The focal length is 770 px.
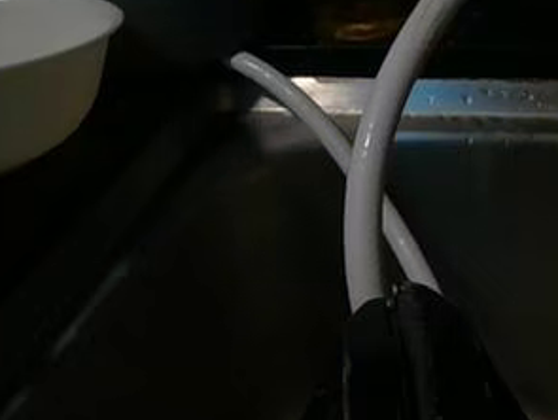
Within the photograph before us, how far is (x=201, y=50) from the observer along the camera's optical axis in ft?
1.245

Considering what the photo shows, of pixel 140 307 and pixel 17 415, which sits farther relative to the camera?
pixel 140 307

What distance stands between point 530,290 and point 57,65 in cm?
25.3

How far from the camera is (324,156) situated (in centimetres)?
36.7

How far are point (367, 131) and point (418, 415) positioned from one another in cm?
10.9

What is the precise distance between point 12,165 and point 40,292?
0.048 m

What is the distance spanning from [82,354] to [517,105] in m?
0.221

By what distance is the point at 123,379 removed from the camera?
0.307m

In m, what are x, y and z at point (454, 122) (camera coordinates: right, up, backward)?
(0.084, 0.042, -0.358)

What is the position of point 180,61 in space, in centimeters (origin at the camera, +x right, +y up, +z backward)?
(-4.8, 7.4, -38.0)

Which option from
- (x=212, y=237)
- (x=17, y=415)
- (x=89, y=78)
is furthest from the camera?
(x=212, y=237)

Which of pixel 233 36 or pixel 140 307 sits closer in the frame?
pixel 140 307

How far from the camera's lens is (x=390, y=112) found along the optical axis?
177mm

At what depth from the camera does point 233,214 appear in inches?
14.27

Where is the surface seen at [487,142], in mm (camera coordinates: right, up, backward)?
(98, 32, -353)

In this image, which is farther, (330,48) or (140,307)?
(330,48)

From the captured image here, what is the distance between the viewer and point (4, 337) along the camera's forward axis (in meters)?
0.266

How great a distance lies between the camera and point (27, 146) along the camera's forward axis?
0.283m

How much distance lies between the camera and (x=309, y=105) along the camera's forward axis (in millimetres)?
369

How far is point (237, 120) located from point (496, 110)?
0.420 feet

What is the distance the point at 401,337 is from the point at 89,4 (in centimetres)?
28.5

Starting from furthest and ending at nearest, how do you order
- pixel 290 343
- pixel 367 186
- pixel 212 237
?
pixel 290 343, pixel 212 237, pixel 367 186

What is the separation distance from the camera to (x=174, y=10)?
0.365 meters
